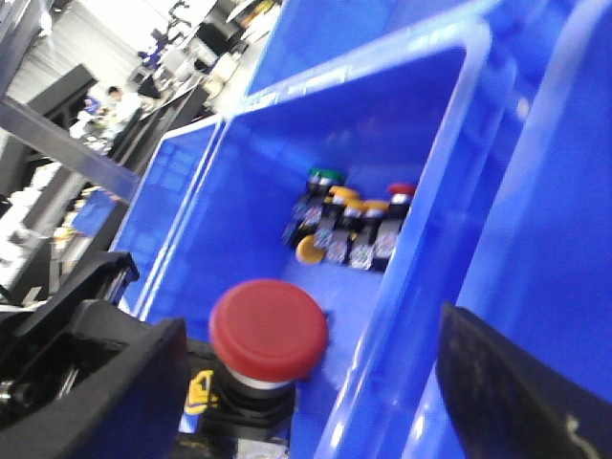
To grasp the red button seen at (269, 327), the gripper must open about 0.04 metres.
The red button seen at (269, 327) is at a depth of 0.14 metres.
